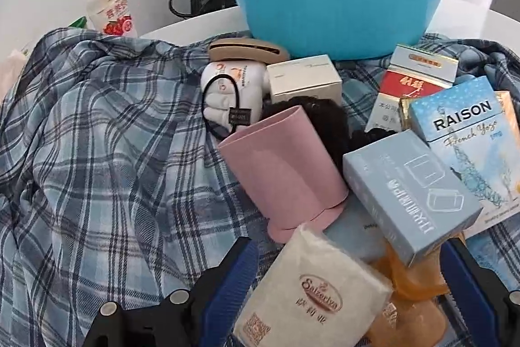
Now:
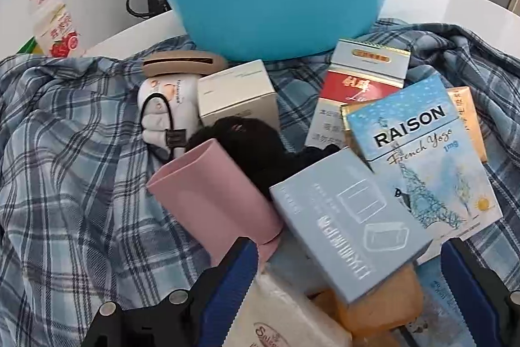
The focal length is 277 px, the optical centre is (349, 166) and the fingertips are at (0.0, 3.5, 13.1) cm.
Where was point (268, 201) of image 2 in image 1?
[338, 168]
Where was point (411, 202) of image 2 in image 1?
[462, 180]
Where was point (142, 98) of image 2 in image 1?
[205, 79]
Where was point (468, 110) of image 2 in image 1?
[508, 110]
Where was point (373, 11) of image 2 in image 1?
[422, 23]
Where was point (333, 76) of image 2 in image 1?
[391, 75]
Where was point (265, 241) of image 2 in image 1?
[331, 206]
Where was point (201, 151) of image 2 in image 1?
[284, 115]
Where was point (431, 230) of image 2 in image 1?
[478, 206]
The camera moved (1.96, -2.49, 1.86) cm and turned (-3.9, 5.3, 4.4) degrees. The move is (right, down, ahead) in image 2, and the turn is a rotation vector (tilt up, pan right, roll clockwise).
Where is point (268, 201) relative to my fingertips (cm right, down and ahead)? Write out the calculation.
In image 1: (338, 168)
Lens distortion: small
Corrected for the turn = (338, 168) rotated by (3.9, -5.3, -4.4) degrees = (312, 151)
Disparity in y = 151 - 201 = -50 px
Pixels from centre = 151 - 166 = -15 px
Depth = (focal length * move down - pixels from centre * move ahead) / disparity = (277 * (-2.49) - (-15) * 1.86) / (-50) = (-689.73 - (-27.9)) / (-50) = -661.83 / (-50) = 13.2 cm
Right of the camera = (x - centre x) * depth / focal length = (268 - 349) * 13.2 / 277 = -3.9 cm
Down from the camera = (y - centre y) * depth / focal length = (201 - 166) * 13.2 / 277 = 1.7 cm
From the fingertips = (right, down, depth) - fingertips = (-3.9, 1.7, 13.2) - (0.0, 3.5, 13.1) = (-3.9, -1.8, 0.1) cm
If I closed now, would that point be between the fingertips? maybe
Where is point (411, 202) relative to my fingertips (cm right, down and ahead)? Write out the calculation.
In image 1: (462, 180)
Lens distortion: small
Corrected for the turn = (462, 180) rotated by (3.9, -5.3, -4.4) degrees = (433, 154)
Disparity in y = 154 - 202 = -48 px
Pixels from centre = 154 - 166 = -12 px
Depth = (focal length * move down - pixels from centre * move ahead) / disparity = (277 * (-2.49) - (-12) * 1.86) / (-48) = (-689.73 - (-22.32)) / (-48) = -667.41 / (-48) = 13.9 cm
Right of the camera = (x - centre x) * depth / focal length = (411 - 349) * 13.9 / 277 = 3.1 cm
Down from the camera = (y - centre y) * depth / focal length = (202 - 166) * 13.9 / 277 = 1.8 cm
From the fingertips = (right, down, depth) - fingertips = (3.1, 1.8, 13.9) - (0.0, 3.5, 13.1) = (3.1, -1.7, 0.8) cm
If I closed now, would that point be between the fingertips? maybe
